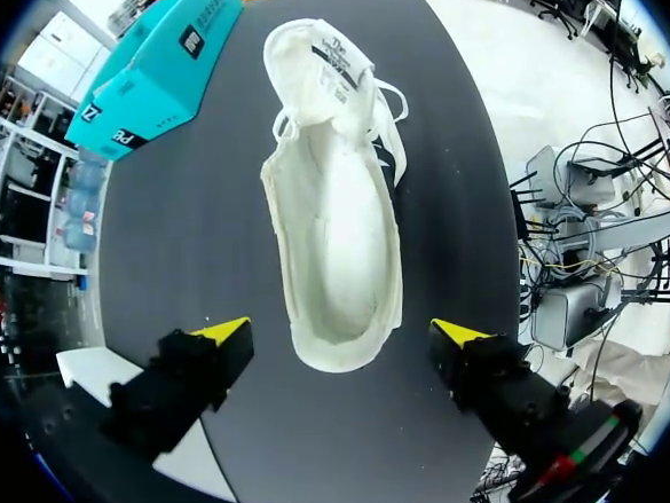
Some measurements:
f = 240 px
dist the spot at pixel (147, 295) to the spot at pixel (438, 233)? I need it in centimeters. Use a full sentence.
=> The distance of the spot at pixel (147, 295) from the spot at pixel (438, 233) is about 39.9 centimeters.
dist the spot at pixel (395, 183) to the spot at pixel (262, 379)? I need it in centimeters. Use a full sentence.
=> The distance of the spot at pixel (395, 183) from the spot at pixel (262, 379) is about 25.6 centimeters.
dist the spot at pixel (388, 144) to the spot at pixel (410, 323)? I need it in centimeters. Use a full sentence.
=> The distance of the spot at pixel (388, 144) from the spot at pixel (410, 323) is about 16.6 centimeters.
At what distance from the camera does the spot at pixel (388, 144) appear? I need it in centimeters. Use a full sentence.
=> The spot at pixel (388, 144) lies at roughly 19.3 centimeters from the camera.
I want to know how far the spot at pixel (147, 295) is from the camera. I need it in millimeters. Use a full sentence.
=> Looking through the camera, the spot at pixel (147, 295) is about 281 millimeters away.
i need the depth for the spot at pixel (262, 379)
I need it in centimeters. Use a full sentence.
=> The estimated depth of the spot at pixel (262, 379) from the camera is 23.8 centimeters.
